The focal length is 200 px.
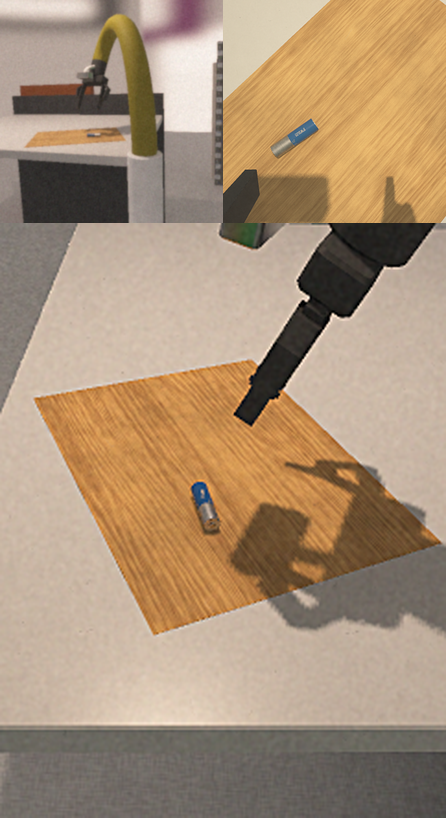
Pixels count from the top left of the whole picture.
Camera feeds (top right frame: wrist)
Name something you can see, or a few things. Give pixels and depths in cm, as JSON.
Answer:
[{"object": "battery", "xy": [294, 138], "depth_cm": 20.1}]

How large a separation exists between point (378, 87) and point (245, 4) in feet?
0.617

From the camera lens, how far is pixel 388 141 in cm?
21.3

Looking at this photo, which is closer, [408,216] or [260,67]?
[408,216]

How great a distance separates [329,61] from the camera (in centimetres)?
22.9

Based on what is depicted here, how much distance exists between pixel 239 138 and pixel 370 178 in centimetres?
14.4

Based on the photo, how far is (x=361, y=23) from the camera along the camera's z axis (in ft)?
0.776

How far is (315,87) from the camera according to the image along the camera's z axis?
0.224 m

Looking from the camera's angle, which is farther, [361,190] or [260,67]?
[260,67]

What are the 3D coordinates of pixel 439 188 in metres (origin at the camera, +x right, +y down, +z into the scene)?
(0.107, 0.079, 0.204)

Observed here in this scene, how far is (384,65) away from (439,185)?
5.49 inches

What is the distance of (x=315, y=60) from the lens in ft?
0.754

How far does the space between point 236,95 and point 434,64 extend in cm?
22.5

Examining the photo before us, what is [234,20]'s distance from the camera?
0.240 metres

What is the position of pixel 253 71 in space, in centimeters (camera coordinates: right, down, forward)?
(-9.2, -4.5, 22.9)

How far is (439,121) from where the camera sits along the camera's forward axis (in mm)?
216

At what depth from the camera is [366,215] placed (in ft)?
0.658
